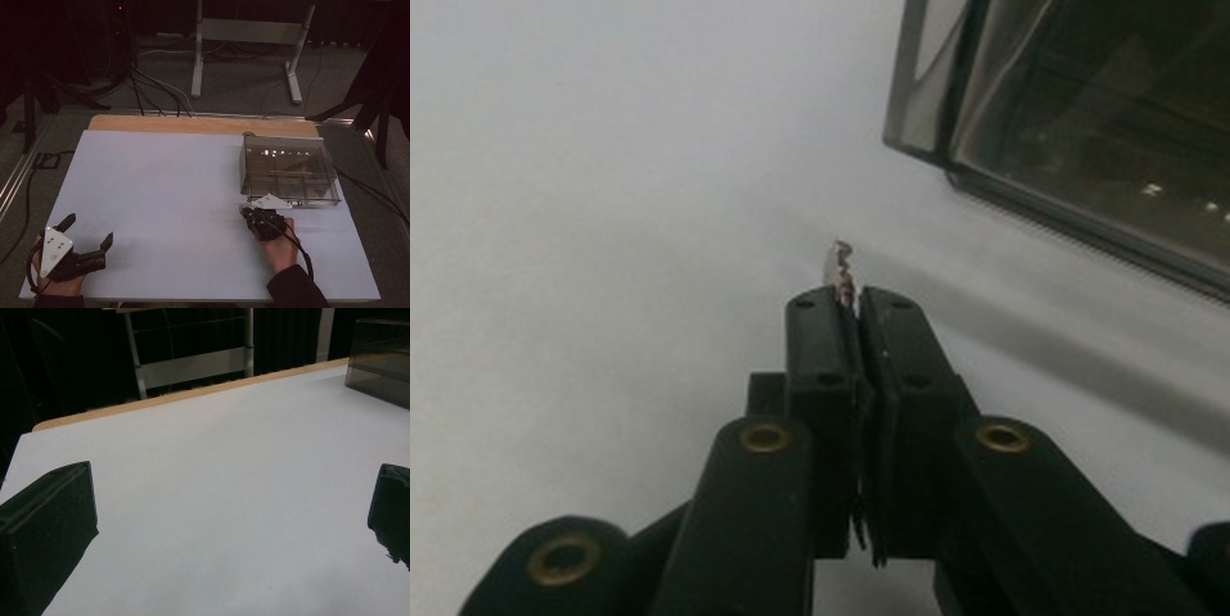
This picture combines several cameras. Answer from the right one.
lens-to-small metal screw at (840, 270) distance (millimetres)	122
distance camera to pixel (836, 421) (millimetres)	80
Euclidean distance the small metal screw at (840, 270) to pixel (646, 135) (millimetres)	79
sensor-to-pixel (700, 427) distance (millimetres)	124
pixel (774, 427) z-depth (millimetres)	75
nearest to cam (pixel (998, 327)|pixel (760, 74))	pixel (998, 327)
pixel (910, 196) z distance from camera (millimetres)	159
pixel (646, 135) depth (millimetres)	166
